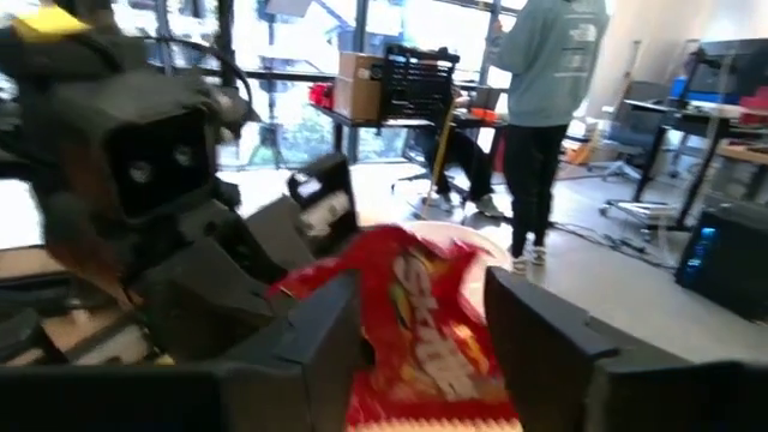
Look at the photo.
- Can you tell how far the red candy @ (x=409, y=277) is from the camera?
- About 4.4 in.
